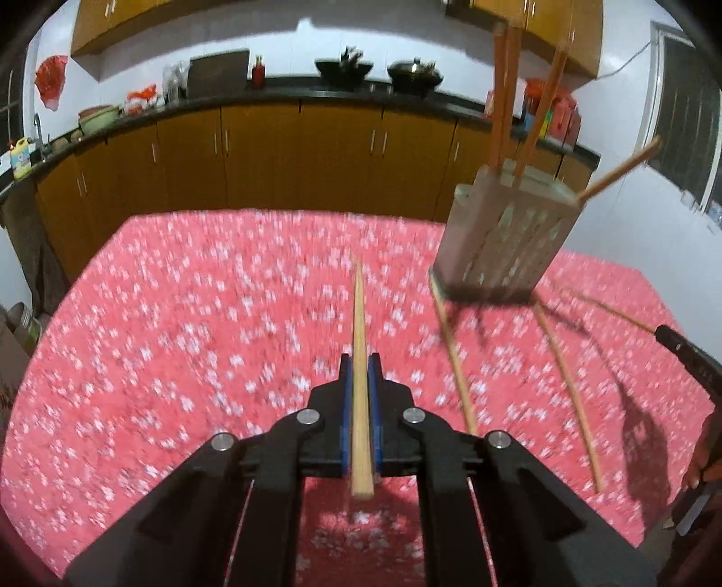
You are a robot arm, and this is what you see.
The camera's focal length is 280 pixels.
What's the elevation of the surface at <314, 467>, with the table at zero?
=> About 11.1 centimetres
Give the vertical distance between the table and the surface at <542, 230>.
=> About 10.4 centimetres
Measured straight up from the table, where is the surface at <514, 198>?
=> About 12.8 centimetres
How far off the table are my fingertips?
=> About 7.6 centimetres
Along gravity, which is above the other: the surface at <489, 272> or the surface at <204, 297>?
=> The surface at <489, 272>
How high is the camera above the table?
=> About 19.0 centimetres
